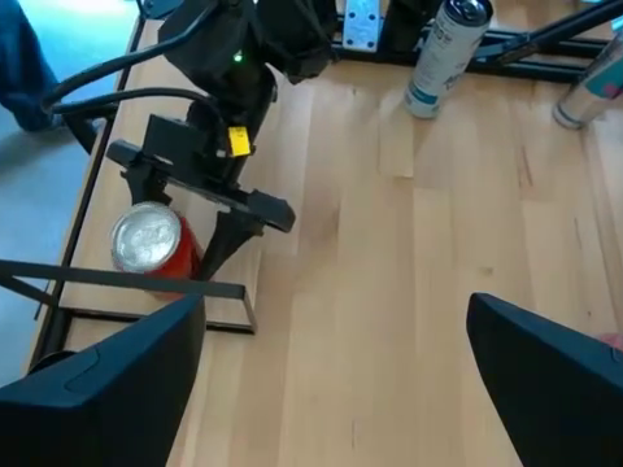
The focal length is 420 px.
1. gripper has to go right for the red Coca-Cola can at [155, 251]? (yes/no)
no
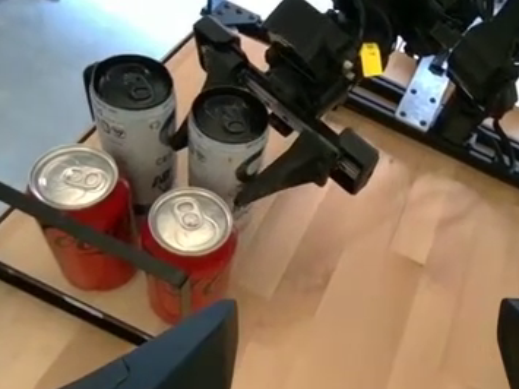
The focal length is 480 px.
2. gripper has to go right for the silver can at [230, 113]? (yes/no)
no
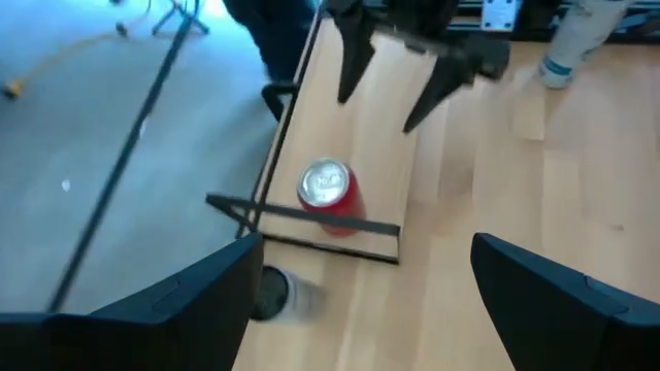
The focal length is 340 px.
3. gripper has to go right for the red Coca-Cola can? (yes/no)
no
